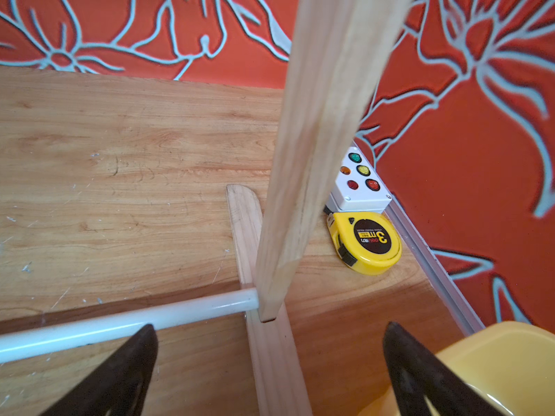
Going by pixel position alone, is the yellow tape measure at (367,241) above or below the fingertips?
Above.
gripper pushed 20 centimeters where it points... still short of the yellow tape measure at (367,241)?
Nope.
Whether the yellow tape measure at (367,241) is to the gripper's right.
Yep.
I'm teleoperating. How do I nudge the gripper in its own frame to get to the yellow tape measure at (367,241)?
8.4 centimeters to the right / 3.3 centimeters down / 10.9 centimeters forward.
